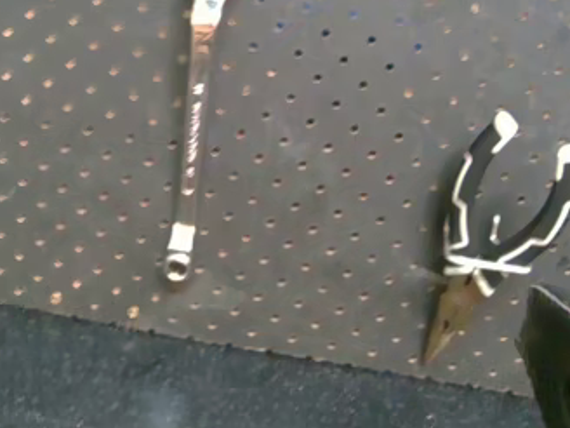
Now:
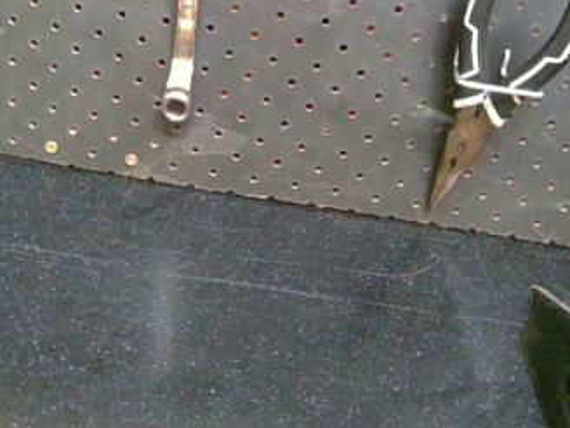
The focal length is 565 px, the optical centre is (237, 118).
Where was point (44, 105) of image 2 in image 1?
[49, 259]
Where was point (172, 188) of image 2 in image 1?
[172, 341]
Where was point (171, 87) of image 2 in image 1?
[172, 250]
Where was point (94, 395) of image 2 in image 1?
out of view
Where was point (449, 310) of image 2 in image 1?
out of view
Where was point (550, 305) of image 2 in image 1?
on the gripper
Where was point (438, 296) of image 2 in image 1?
out of view
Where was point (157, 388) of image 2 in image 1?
out of view
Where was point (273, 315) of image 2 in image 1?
out of view
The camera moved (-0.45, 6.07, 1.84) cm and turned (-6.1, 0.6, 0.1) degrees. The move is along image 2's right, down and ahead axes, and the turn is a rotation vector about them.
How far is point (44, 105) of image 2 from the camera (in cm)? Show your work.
In image 1: (49, 259)
Lens distortion: small
With the camera's turn undone = (49, 259) rotated by (6.1, -0.6, -0.1) degrees = (47, 197)
Shift in y = 197 - 105 = 92 px
Pixels from centre = 197 - 118 = 79 px
Depth = (focal length · move down - pixels from centre · move ahead) / shift = (565 · 6.07 - 79 · 1.84) / 92 = (3429.55 - 145.36) / 92 = 3284.19 / 92 = 35.7 cm
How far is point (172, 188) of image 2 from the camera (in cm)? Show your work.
In image 1: (172, 341)
Lens distortion: small
With the camera's turn undone = (172, 341) rotated by (6.1, -0.6, -0.1) degrees = (169, 274)
Shift in y = 274 - 188 = 86 px
Pixels from centre = 274 - 118 = 156 px
Depth = (focal length · move down - pixels from centre · move ahead) / shift = (565 · 6.07 - 156 · 1.84) / 86 = (3429.55 - 287.04) / 86 = 3142.51 / 86 = 36.5 cm
